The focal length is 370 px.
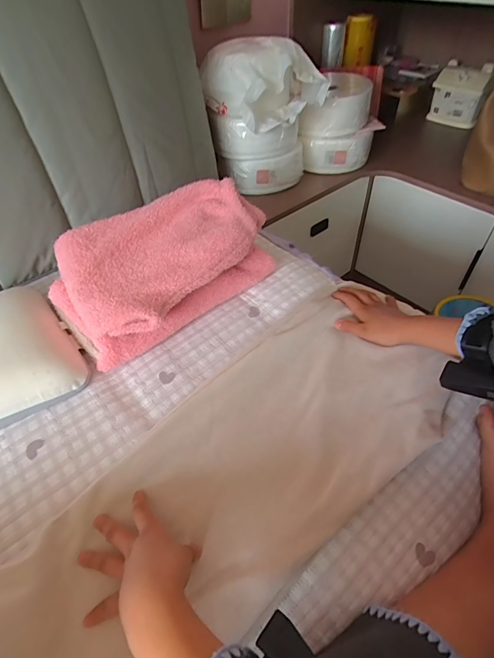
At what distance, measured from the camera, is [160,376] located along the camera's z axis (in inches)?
22.59

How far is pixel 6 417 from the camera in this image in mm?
527

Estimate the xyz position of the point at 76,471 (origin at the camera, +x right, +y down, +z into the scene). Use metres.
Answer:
(-0.223, 0.187, 0.481)

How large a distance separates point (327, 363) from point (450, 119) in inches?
55.15

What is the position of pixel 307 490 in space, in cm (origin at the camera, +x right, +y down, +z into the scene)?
(7.4, 19.8, 44.8)

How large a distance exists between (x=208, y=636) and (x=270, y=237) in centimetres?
70.2

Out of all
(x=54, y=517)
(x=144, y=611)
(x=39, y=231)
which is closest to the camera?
(x=144, y=611)

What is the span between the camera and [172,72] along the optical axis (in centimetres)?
78.7

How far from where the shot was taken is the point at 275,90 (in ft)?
2.944

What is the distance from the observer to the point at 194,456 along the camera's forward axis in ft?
1.562

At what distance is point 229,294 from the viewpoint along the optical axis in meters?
0.652

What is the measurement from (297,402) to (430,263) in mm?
1005

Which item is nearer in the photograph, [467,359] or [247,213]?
[467,359]

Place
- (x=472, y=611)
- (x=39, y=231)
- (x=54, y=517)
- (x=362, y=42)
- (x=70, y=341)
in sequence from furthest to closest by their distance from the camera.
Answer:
(x=362, y=42)
(x=39, y=231)
(x=70, y=341)
(x=54, y=517)
(x=472, y=611)

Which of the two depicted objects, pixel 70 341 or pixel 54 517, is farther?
pixel 70 341

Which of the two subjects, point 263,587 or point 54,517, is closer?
point 263,587

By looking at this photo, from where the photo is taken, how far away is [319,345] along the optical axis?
1.906 ft

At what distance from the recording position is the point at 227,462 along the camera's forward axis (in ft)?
1.553

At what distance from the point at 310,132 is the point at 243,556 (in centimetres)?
112.3

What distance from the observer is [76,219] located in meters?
0.725

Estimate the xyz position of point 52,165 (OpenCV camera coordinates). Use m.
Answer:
(-0.349, -0.293, 0.659)

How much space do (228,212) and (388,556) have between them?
21.55 inches

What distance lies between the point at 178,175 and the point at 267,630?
82.7 centimetres
